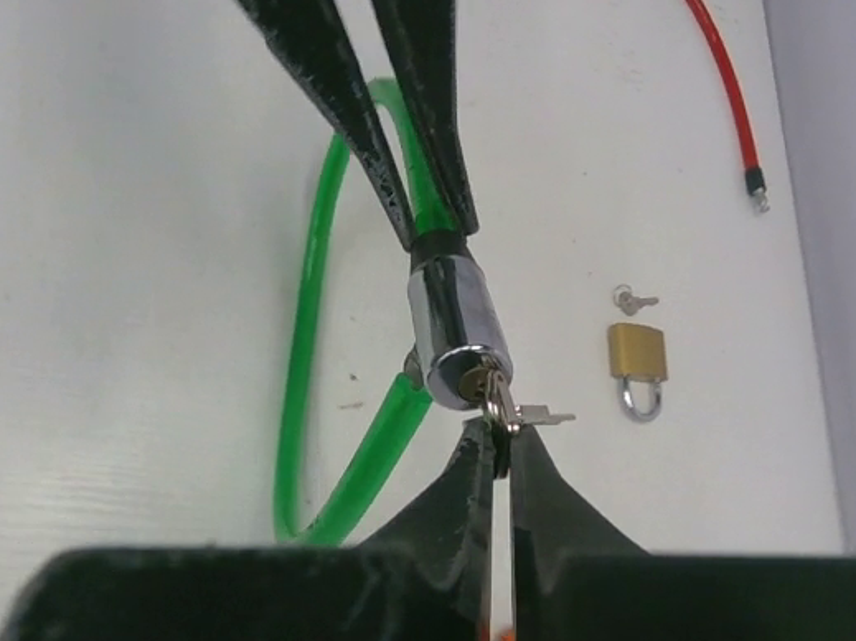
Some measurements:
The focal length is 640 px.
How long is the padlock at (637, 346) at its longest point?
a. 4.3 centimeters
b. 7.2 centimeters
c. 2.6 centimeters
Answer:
b
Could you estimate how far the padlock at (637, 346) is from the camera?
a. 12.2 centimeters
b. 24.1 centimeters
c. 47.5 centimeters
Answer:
c
